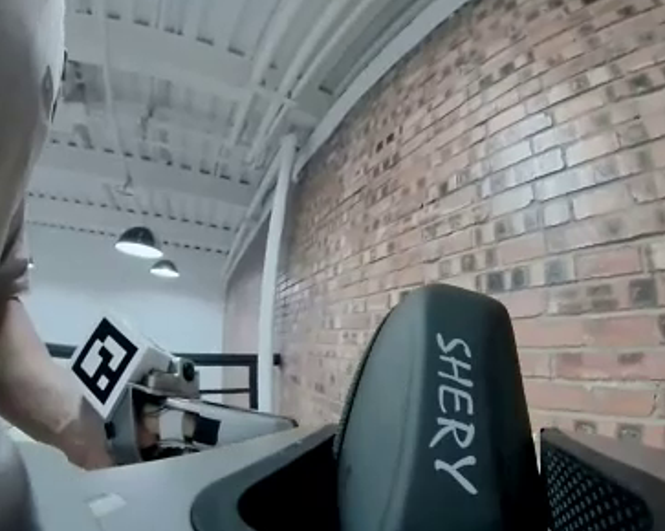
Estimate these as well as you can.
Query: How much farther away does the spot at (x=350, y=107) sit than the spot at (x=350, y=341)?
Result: approx. 0.50 m
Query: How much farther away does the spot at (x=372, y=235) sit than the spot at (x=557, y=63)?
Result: approx. 0.62 m
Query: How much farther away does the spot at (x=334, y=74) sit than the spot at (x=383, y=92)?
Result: approx. 0.63 m
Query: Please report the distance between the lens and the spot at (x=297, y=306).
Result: approx. 1.76 m
